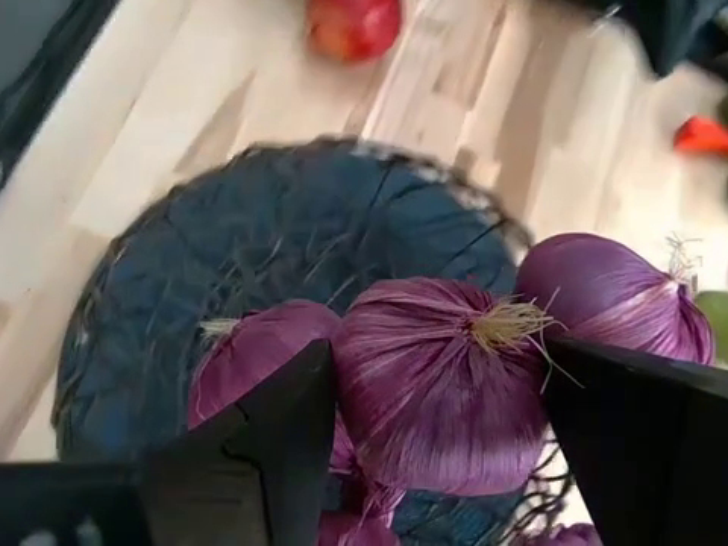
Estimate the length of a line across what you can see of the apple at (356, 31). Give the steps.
True size ~ 7.6 cm
Opposite edges: (308, 31), (399, 31)
Size in pixels = 399 - 308 = 91 px
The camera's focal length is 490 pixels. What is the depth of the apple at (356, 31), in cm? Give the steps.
Distance from the camera = focal length * true size / size in pixels = 490 * 7.6 / 91 = 40.9 cm
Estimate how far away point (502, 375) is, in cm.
9.7
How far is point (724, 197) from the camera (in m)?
0.52
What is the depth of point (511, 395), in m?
0.10
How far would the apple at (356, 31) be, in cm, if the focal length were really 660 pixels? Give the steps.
Distance from the camera = focal length * true size / size in pixels = 660 * 7.6 / 91 = 55.1 cm
